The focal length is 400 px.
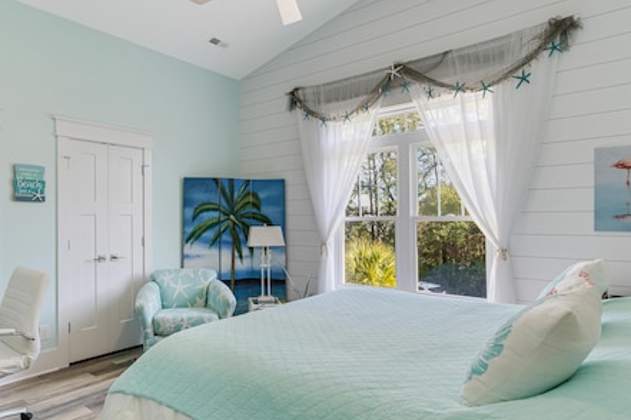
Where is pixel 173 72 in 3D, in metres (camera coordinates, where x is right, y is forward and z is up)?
(-1.59, 4.36, 1.54)

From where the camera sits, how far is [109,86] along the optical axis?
376cm

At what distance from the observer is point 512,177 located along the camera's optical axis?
332 cm

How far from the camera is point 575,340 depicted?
3.90 feet

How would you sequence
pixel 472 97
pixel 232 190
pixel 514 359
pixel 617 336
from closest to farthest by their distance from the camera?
1. pixel 514 359
2. pixel 617 336
3. pixel 472 97
4. pixel 232 190

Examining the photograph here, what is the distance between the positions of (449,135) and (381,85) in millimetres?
830

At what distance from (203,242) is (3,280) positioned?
6.24 feet

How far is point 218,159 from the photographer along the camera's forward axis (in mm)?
4854

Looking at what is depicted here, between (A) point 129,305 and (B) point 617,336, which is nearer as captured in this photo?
(B) point 617,336

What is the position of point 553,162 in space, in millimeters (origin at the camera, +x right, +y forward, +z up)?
(1749, 3263, 359)

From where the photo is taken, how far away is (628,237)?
300 cm

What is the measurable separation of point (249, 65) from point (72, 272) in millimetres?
3057

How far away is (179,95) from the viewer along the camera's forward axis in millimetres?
4422

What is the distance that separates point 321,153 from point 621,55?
8.06 ft

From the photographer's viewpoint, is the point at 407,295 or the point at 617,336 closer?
the point at 617,336

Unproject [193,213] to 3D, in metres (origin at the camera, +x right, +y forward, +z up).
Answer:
(-1.37, 4.39, -0.04)

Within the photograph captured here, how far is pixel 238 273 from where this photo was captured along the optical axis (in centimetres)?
451

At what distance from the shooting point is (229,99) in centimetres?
501

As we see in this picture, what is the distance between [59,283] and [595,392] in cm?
374

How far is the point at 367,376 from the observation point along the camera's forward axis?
1436 millimetres

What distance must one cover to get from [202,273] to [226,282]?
1.53 ft

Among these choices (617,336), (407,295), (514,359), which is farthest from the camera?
(407,295)

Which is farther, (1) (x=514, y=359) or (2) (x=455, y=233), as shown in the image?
(2) (x=455, y=233)
